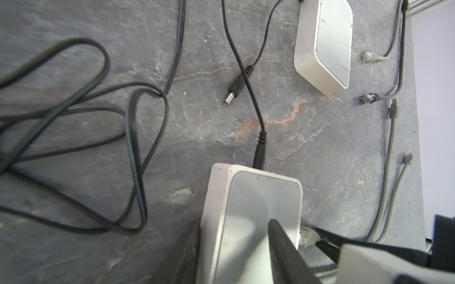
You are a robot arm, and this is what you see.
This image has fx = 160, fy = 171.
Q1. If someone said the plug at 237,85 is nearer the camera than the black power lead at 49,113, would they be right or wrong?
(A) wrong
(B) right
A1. (A)

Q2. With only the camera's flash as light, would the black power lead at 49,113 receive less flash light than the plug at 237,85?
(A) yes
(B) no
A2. (B)

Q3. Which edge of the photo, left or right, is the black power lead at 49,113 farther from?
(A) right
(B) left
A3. (A)

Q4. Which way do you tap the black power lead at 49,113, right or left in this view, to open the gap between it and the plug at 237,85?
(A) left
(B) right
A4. (A)

